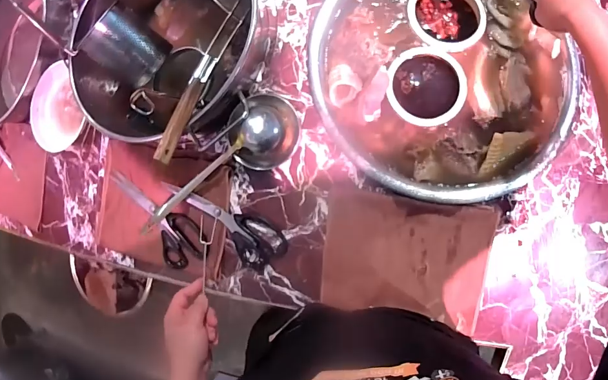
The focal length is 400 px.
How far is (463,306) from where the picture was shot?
59.5 centimetres

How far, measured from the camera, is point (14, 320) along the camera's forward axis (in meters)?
1.698

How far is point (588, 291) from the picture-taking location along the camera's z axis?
553mm

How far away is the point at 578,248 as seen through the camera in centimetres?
55.2

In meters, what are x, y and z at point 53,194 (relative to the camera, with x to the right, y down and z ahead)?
(-0.546, -0.004, 0.736)

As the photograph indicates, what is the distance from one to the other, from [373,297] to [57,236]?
676 millimetres

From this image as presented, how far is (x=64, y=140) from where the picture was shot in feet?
2.166

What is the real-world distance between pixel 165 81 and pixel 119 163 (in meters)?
0.173

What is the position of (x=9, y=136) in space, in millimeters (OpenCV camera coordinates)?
(-704, -145, 749)

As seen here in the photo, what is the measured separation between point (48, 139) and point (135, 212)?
0.248 meters

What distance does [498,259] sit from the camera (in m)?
0.581

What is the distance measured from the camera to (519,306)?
1.905 ft

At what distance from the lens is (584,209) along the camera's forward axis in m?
0.548

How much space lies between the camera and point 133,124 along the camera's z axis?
685 mm

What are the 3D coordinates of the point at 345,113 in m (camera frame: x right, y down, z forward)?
(0.063, -0.120, 0.612)
